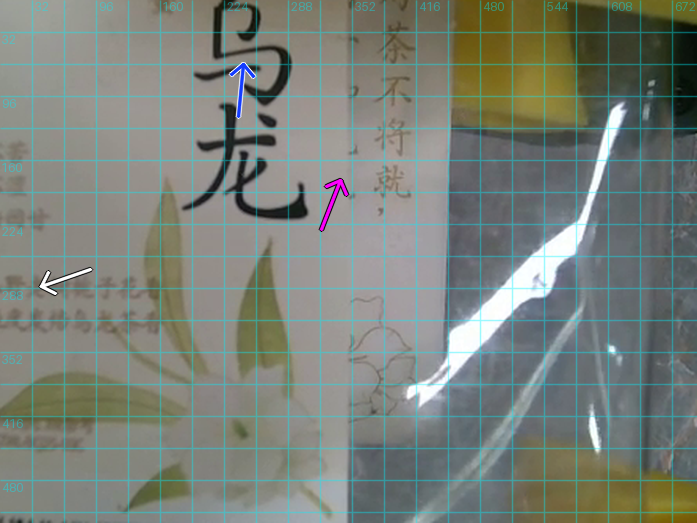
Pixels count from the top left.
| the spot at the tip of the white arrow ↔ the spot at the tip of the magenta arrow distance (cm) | 3 |
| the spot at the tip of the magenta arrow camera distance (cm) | 6 |
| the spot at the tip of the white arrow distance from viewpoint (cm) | 6 |
